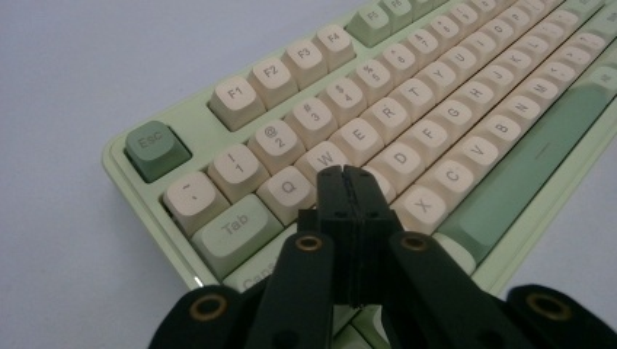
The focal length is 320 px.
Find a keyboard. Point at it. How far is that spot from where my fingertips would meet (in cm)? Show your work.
Where the fingertips would meet: at (337, 192), depth ≈ 11.2 cm
Keyboard: at (408, 122), depth ≈ 13.8 cm
Ahead = object depth - fingertip depth = 13.8 - 11.2 = 2.6 cm
Right of the fingertips ≈ 3.4 cm
Down from the fingertips ≈ -2.9 cm
Straight-line distance = sqrt(ahead^2 + right^2 + down^2) = sqrt(2.6^2 + 3.4^2 + (-2.9)^2) = 5.2 cm
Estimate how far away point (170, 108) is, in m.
0.13
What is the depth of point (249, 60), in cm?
19.4
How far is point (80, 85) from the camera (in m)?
0.18
